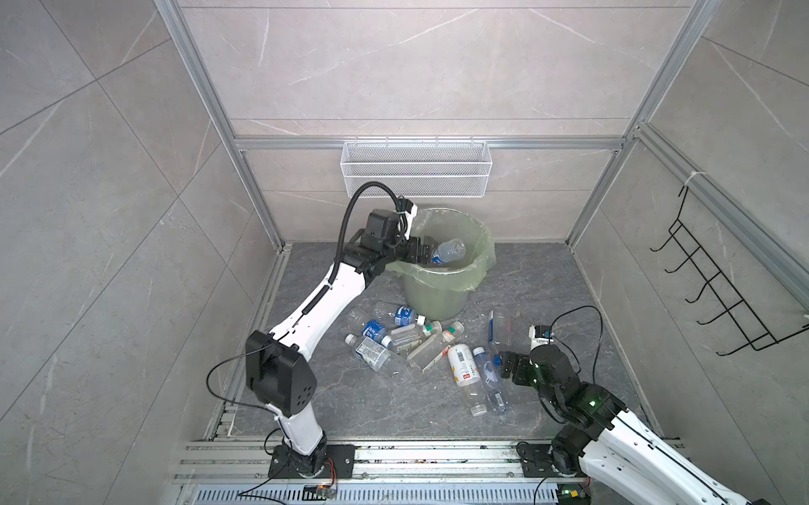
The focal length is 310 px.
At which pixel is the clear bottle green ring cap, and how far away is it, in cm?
(403, 339), 90.2 cm
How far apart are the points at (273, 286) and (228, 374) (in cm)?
32.1
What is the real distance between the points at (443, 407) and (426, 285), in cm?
33.7
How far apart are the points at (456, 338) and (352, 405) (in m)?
0.361
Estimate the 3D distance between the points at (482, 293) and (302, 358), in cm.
75.0
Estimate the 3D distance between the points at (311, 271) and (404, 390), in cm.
55.6
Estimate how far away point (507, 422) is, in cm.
81.6
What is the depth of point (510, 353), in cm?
72.5
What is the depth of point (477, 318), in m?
1.014
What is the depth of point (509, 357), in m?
0.726
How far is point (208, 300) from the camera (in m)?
0.854
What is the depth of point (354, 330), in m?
0.964
